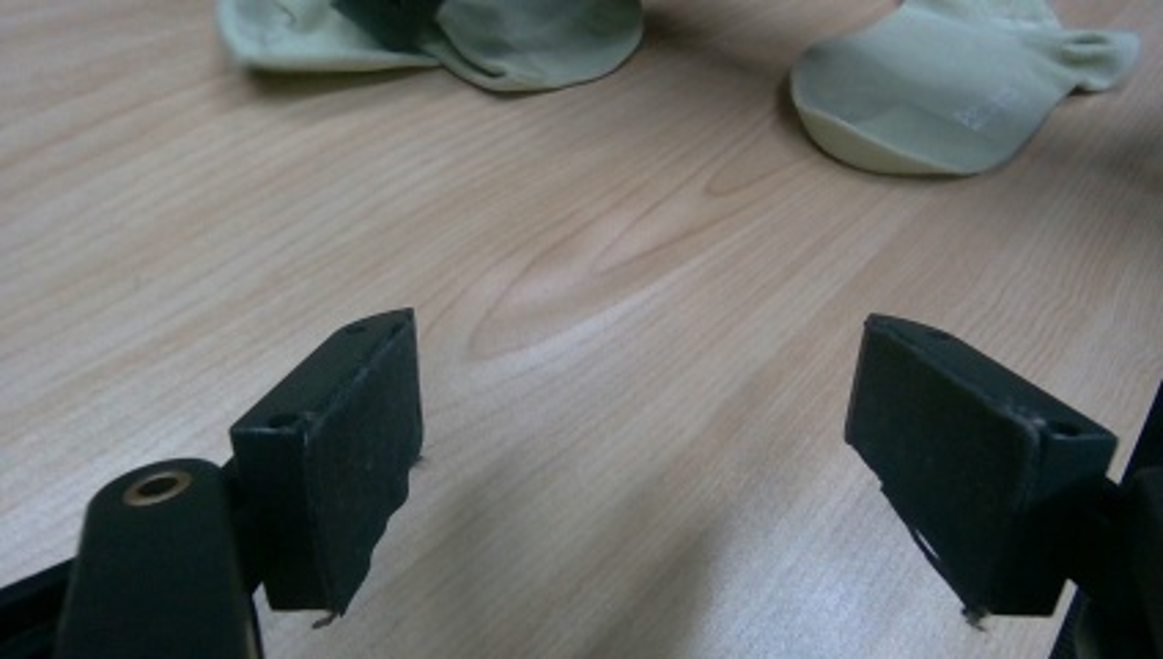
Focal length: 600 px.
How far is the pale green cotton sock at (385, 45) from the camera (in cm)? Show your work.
Actual size ≈ 12.6 cm
Endpoints: (229, 45), (634, 45)
Apparent size = 634 - 229 = 405 px
Depth = focal length × actual size / apparent size = 600 × 12.6 / 405 = 18.7 cm
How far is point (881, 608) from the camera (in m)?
0.117
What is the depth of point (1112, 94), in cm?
25.2
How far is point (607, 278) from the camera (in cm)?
15.4
